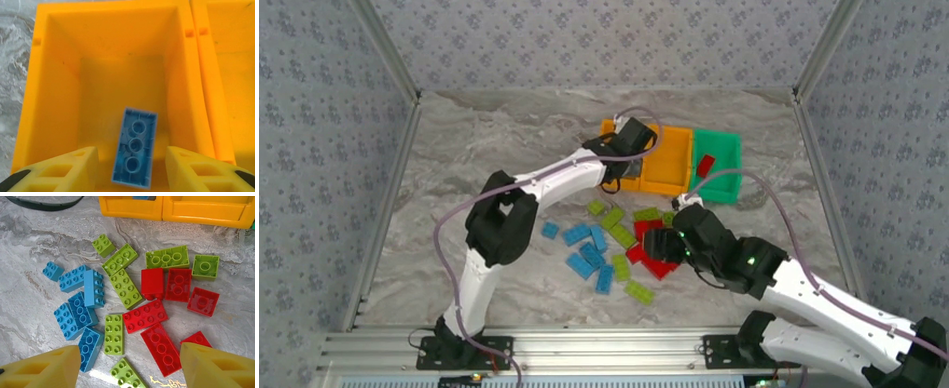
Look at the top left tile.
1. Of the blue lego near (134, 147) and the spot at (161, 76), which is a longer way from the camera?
The spot at (161, 76).
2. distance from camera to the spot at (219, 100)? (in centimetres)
9.6 cm.
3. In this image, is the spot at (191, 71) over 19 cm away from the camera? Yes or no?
No.
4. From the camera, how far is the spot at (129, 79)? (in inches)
7.2 in.
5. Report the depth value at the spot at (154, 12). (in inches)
4.8 in.
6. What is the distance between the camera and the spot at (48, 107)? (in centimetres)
11.6 cm.
